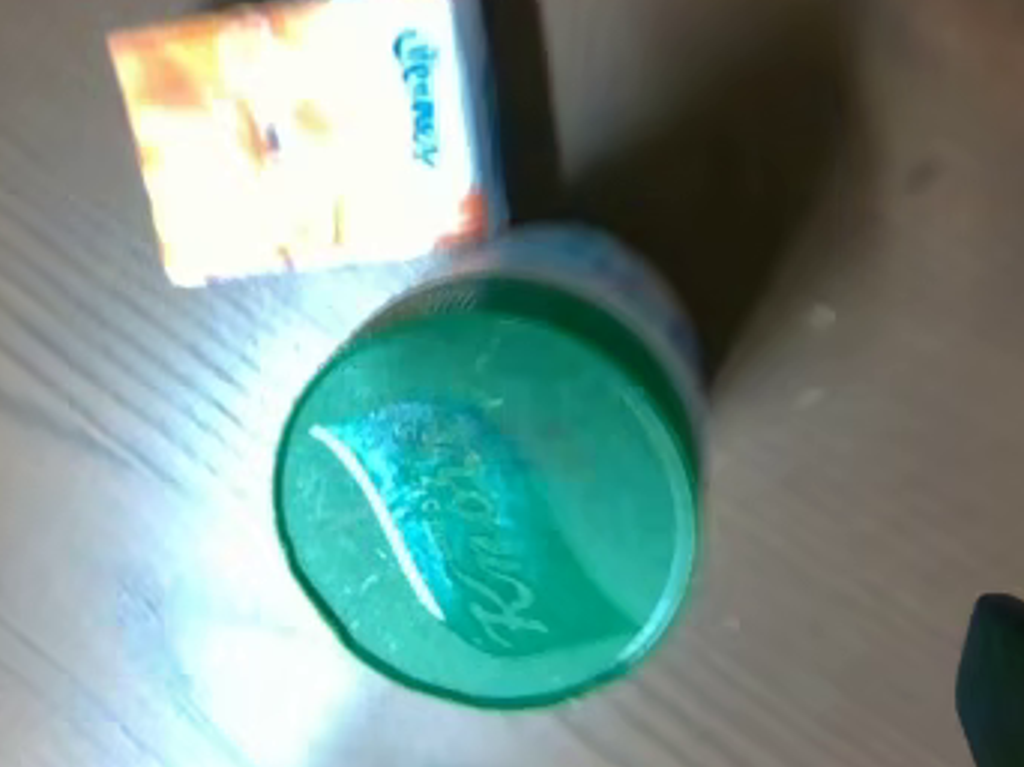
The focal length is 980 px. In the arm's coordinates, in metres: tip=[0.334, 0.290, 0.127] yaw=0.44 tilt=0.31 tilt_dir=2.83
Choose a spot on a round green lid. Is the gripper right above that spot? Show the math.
Round green lid: at (489, 444)
Spot straight below the gripper: (526, 508)
Error right in the image ≈ -0.005 m
Error up in the image ≈ 0.010 m
Image right, in the arm's axes = (cos(yaw), sin(yaw)) = (cos(0.44), sin(0.44)) = (0.905, 0.426)
Image up, in the arm's axes = (-sin(yaw), cos(yaw)) = (-0.426, 0.905)
Move = error right · image right + error up · image up = -0.005 · (0.905, 0.426) + 0.010 · (-0.426, 0.905) = (-0.009, 0.007) m
New position = tip + move = (0.334, 0.290) + (-0.009, 0.007) = (0.325, 0.297) m
Length of the move = √((-0.009)² + 0.007²) = 0.011 m
Lined up (within 0.02 m)? 0.011 < 0.02, so yes
